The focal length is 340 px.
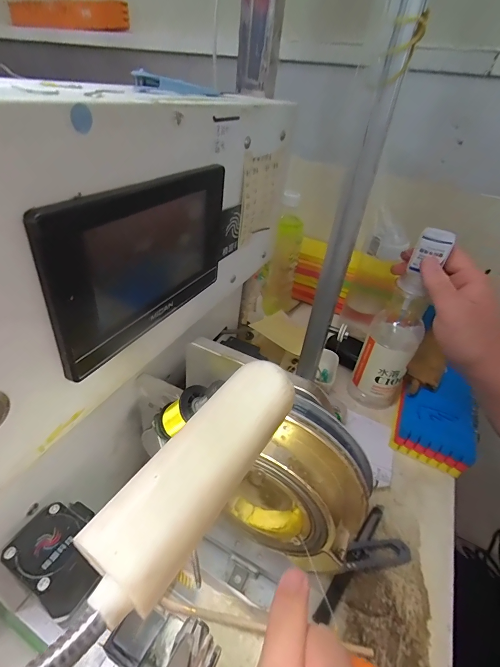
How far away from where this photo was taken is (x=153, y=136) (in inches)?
6.39

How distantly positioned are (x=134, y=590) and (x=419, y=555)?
0.35m

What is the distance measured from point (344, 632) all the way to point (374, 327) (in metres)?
0.40

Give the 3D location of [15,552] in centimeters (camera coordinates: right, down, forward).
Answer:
(-14.3, 13.3, 20.5)

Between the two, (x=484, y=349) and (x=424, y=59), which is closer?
(x=484, y=349)

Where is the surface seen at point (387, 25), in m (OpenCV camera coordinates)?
(0.090, -0.203, 0.222)

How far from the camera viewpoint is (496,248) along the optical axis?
22.87 inches

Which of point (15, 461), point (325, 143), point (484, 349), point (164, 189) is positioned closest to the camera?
point (15, 461)

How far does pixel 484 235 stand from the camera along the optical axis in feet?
1.88

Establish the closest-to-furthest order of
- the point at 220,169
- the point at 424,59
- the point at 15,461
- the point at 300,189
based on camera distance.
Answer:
the point at 15,461
the point at 220,169
the point at 424,59
the point at 300,189

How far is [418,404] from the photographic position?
1.445 feet

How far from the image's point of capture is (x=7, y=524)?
0.22m

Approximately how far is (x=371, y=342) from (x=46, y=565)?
14.92 inches

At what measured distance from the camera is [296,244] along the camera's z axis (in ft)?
1.78

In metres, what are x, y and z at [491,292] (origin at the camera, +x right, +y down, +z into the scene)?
(0.241, -0.042, 0.349)

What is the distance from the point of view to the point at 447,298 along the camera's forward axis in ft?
1.13

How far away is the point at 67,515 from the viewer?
22.2cm

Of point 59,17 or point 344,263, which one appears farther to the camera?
point 59,17

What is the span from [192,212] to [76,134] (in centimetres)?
8.6

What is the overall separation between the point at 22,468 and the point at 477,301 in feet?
1.28

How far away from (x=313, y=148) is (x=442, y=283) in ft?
1.06

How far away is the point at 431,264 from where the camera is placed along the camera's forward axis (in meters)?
0.36

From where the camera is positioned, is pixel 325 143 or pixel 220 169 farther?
pixel 325 143
